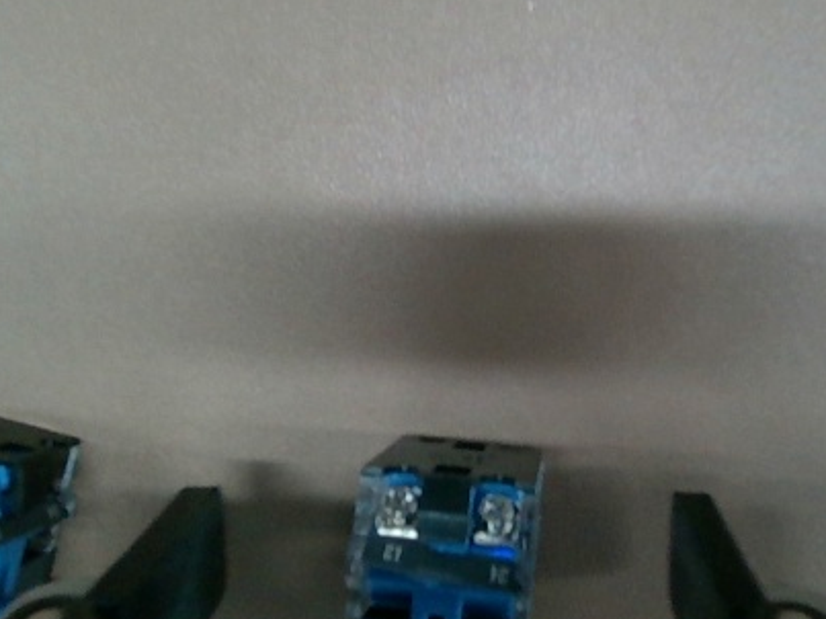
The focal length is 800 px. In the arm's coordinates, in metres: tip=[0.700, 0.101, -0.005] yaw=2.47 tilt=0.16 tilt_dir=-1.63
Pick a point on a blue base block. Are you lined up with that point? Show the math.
Blue base block: at (447, 552)
Where the gripper would land: (455, 515)
Gap right in the picture ≈ 0.003 m
Gap up in the picture ≈ 0.005 m, ignoring height (the point only appears below the landing spot because of the viewpoint)
Picture right, in the arm's axes = (cos(yaw), sin(yaw)) = (cos(2.47), sin(2.47)) = (-0.783, 0.622)
Picture up, in the arm's axes = (-sin(yaw), cos(yaw)) = (-0.622, -0.783)
Move = gap right × picture right + gap up × picture up = 0.003 × (-0.783, 0.622) + 0.005 × (-0.622, -0.783) = (-0.005, -0.002) m
New position = tip + move = (0.700, 0.101) + (-0.005, -0.002) = (0.695, 0.099) m
Distance to move = √((-0.005)² + (-0.002)²) = 0.005 m
Lined up (within 0.02 m)? 0.005 < 0.02, so yes
